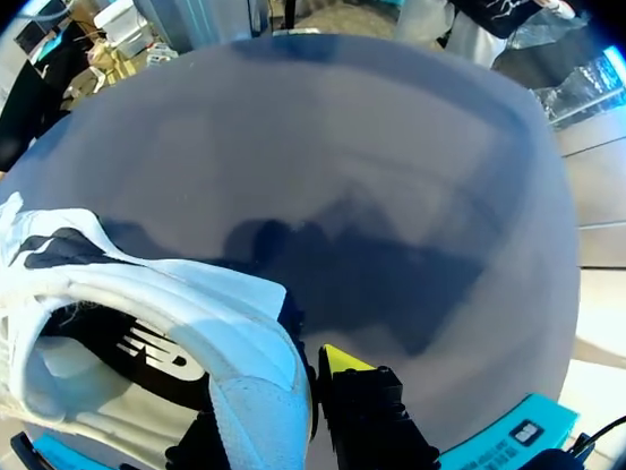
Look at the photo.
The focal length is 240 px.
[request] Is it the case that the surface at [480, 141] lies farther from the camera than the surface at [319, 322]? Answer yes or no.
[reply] Yes
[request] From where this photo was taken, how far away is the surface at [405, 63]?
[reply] 26.0 centimeters
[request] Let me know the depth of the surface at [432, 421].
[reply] 21.2 centimeters
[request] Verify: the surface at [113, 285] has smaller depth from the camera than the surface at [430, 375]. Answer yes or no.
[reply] Yes
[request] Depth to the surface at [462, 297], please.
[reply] 23.1 centimeters
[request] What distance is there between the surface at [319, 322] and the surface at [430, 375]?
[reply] 15.4 centimeters
